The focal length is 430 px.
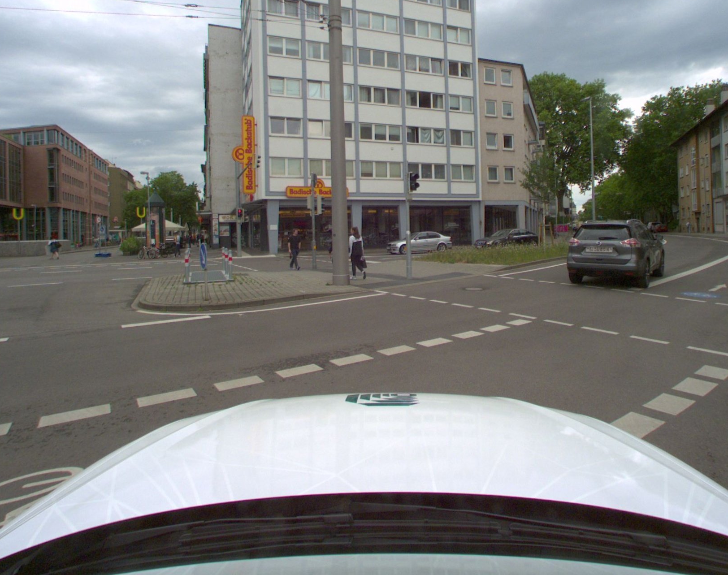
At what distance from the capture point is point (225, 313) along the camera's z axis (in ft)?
29.2

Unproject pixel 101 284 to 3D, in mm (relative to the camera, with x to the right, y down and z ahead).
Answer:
(-9106, -171, 15483)

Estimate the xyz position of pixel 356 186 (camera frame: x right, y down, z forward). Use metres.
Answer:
(-0.55, -7.38, 31.52)

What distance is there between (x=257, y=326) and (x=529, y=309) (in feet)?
16.4

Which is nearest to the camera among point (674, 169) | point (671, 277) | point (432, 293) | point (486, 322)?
point (486, 322)

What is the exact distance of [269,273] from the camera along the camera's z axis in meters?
17.0

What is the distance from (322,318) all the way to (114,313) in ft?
15.3

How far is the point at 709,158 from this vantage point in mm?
47814

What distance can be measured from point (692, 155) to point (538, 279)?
58.7m

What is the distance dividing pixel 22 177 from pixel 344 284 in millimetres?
84043

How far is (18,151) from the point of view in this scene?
7070 centimetres

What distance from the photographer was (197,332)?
7.13 metres

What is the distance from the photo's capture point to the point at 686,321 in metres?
7.21

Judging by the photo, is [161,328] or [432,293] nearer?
[161,328]

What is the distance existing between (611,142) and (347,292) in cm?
6931

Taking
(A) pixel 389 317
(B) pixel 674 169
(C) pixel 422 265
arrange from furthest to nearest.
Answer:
1. (B) pixel 674 169
2. (C) pixel 422 265
3. (A) pixel 389 317

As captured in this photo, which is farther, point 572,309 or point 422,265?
point 422,265

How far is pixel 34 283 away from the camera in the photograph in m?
15.9

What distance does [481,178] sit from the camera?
35.2 metres

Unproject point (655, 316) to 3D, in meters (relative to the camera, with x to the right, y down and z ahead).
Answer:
(5.11, 0.48, 7.60)

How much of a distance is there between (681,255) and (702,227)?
138ft

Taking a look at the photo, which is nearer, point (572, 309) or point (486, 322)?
point (486, 322)

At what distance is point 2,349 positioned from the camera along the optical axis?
20.8 feet
